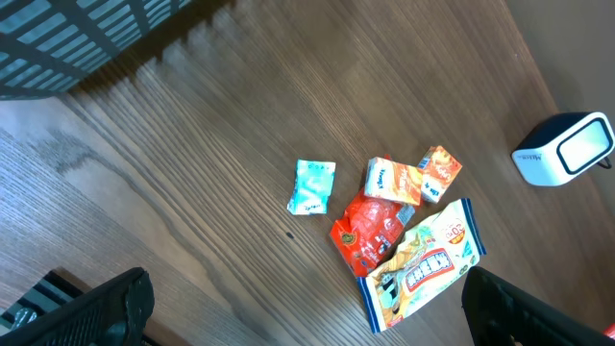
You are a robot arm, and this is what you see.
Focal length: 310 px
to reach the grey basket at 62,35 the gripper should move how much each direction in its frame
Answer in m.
left: 0.161 m / up: 0.065 m / forward: 0.152 m
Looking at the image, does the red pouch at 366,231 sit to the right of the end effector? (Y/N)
Y
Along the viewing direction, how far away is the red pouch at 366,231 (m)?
0.430 m
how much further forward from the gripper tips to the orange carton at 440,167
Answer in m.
0.355 m
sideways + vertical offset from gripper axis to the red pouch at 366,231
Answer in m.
right: 0.081 m / down: 0.187 m
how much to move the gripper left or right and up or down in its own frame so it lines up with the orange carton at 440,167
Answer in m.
right: 0.199 m / down: 0.125 m
